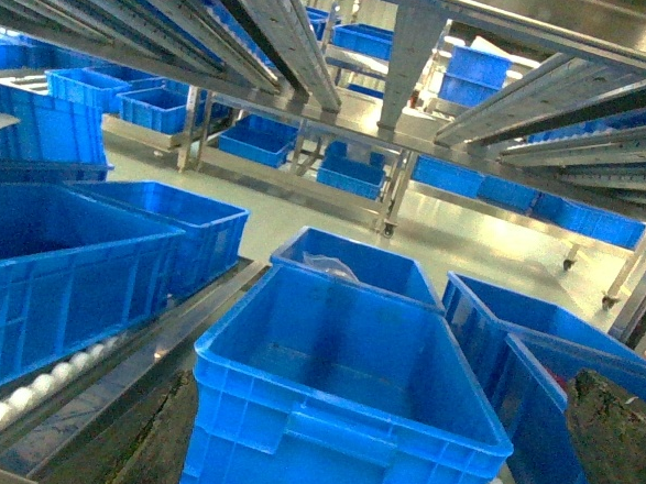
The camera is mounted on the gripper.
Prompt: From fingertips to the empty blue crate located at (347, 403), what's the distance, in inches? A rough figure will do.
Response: 12 inches

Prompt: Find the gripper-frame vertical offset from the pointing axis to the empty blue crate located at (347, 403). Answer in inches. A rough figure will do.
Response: down: 9 inches

